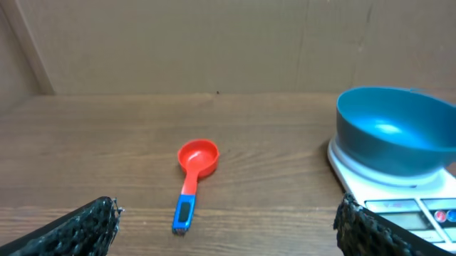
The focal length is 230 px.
[request] Which side of the photo is the white scale at (414, 201) not on, left or right?
[reply] left
[request] Once the photo is flipped top to bottom, which side of the frame holds the blue bowl at (396, 123), right or left?
[reply] right
